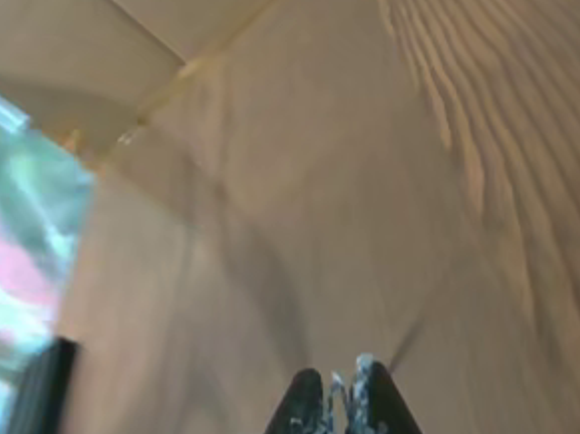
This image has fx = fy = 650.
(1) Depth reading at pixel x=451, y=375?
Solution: 28.9 centimetres
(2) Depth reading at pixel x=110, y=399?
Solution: 50.5 centimetres
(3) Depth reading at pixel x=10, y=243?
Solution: 100.4 centimetres
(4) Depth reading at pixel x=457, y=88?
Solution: 40.5 centimetres
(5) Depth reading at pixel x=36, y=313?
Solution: 109.5 centimetres
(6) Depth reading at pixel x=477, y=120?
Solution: 37.4 centimetres
